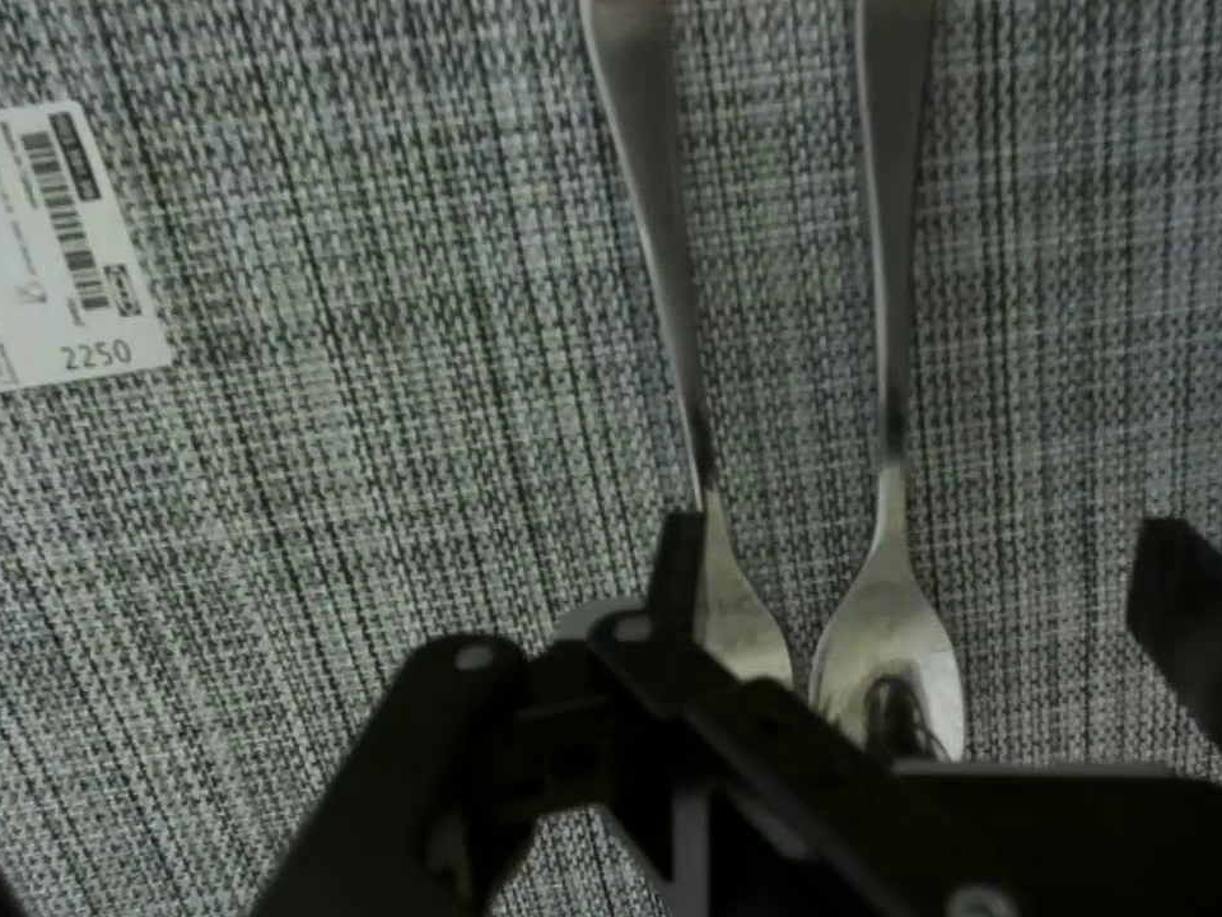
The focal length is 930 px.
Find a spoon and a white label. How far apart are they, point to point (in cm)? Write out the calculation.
Spoon: at (886, 685), depth ≈ 19.8 cm
White label: at (38, 310), depth ≈ 16.2 cm
Difference across the image ≈ 16.9 cm
Depth difference = 19.8 - 16.2 = 3.6 cm
Straight-line distance = √(difference across the image² + depth difference²) = √(16.9² + 3.6²) = 17.3 cm
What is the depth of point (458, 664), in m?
0.108
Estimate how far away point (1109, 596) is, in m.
0.203
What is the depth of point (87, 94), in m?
0.151
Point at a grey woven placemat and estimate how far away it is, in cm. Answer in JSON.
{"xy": [388, 475], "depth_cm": 17.8}
